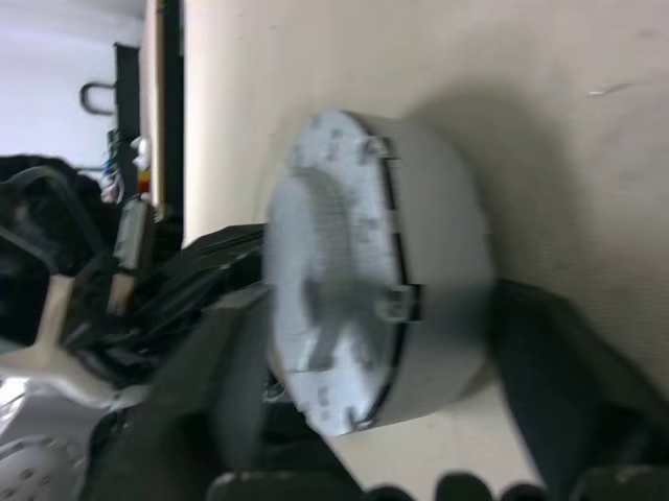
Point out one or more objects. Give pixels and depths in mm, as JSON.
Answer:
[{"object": "housing", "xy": [418, 272], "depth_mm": 83}]

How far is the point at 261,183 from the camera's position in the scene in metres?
0.26

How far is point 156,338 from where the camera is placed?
151 mm

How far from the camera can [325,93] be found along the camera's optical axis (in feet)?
0.59

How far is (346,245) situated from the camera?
0.10 metres

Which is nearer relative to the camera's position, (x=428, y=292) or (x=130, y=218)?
(x=428, y=292)

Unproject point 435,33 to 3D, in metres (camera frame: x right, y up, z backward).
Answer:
(0.031, 0.064, -0.120)

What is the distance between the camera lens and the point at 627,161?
3.06 inches

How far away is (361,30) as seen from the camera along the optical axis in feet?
0.50

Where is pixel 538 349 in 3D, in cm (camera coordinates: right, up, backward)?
(4.0, -1.9, -7.7)

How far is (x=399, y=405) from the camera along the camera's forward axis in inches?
3.66

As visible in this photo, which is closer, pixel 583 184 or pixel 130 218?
pixel 583 184

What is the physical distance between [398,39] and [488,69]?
0.134 ft

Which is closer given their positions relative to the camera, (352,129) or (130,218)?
(352,129)

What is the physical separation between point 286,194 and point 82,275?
9.5 cm

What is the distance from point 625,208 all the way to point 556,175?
0.051 ft

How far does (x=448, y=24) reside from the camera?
11.5cm
